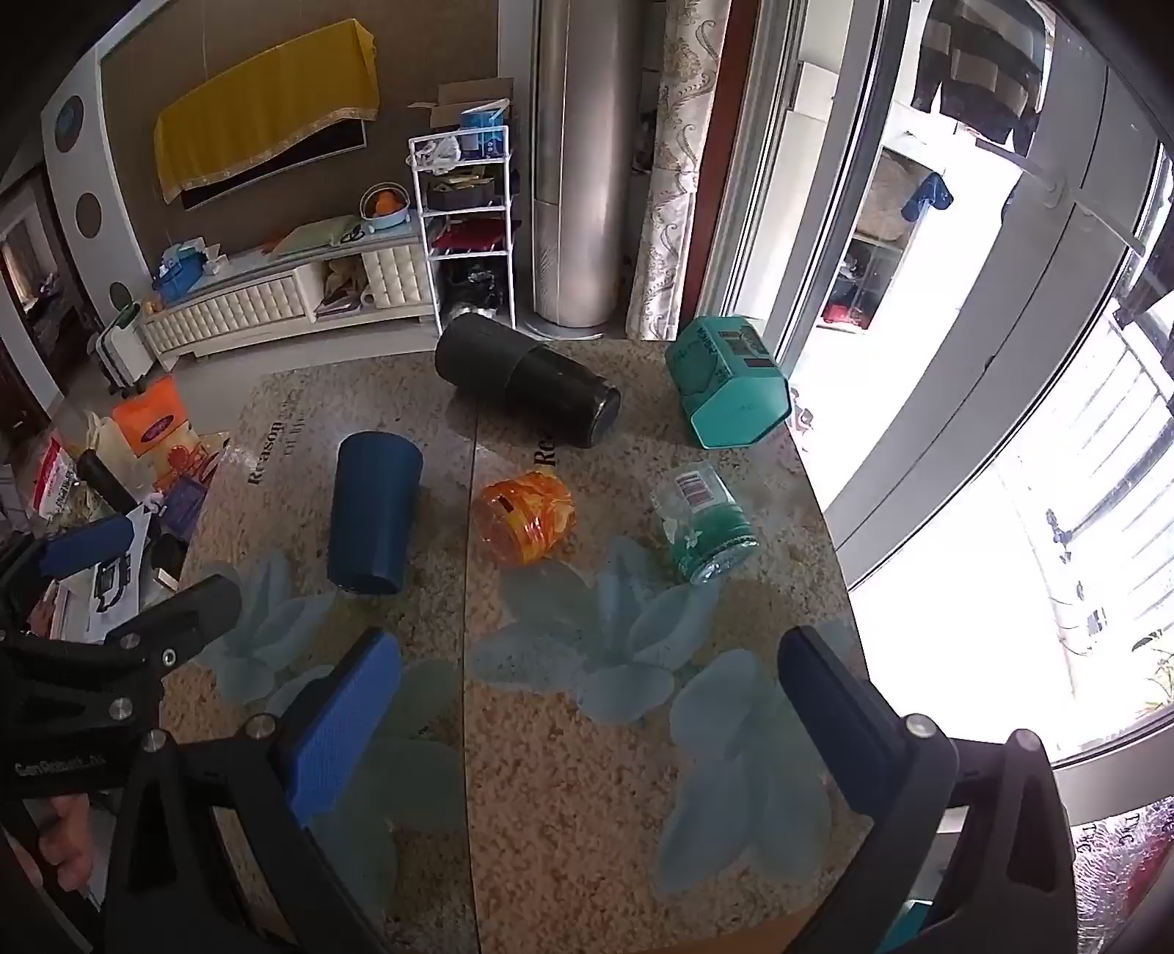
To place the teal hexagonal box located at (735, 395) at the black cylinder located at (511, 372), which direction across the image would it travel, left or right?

left

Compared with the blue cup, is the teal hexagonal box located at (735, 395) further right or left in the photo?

right

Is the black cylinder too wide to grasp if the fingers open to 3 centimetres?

yes

